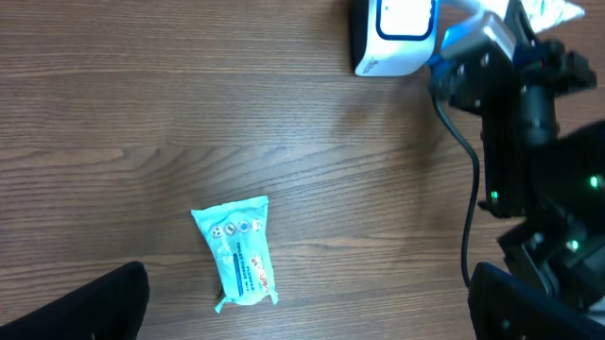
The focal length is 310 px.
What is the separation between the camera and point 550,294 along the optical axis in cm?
24.5

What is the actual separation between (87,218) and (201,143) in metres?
0.149

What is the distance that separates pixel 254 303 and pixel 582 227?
12.87 inches

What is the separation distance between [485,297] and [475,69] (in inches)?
8.51

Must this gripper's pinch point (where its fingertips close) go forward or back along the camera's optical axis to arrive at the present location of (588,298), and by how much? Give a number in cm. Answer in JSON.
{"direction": "forward", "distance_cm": 13.4}

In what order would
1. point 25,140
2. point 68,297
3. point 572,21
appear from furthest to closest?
point 572,21 → point 25,140 → point 68,297

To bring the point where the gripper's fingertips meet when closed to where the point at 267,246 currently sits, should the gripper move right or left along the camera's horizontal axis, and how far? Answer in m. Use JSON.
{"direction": "left", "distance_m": 0.043}

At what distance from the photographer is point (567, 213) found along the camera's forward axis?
0.738 feet

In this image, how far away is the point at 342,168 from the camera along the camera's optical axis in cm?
40.2

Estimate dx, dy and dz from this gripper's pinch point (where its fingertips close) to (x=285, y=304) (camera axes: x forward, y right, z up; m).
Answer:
(0.284, -0.024, -0.132)

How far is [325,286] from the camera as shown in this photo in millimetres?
391

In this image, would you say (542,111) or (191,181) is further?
(191,181)

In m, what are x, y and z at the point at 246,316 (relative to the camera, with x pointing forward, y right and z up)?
(0.369, -0.071, -0.176)

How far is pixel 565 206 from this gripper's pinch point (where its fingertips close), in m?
0.230

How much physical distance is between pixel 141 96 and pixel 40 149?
0.119m

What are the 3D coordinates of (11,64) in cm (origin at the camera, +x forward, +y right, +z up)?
(32.8, -31.6, 11.5)

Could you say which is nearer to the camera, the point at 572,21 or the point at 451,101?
the point at 451,101

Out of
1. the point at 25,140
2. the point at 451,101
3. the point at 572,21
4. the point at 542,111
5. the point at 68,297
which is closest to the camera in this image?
the point at 68,297

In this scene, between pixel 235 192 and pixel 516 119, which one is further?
pixel 235 192

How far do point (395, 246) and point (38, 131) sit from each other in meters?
0.446

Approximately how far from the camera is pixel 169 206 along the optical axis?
35.6 centimetres

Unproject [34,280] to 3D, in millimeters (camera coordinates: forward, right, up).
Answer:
(324, -289, -118)

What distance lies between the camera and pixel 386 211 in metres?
0.413

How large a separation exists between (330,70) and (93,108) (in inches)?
11.25

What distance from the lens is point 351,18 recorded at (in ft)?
1.351

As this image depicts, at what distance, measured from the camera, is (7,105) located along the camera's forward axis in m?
0.326

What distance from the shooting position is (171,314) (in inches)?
13.84
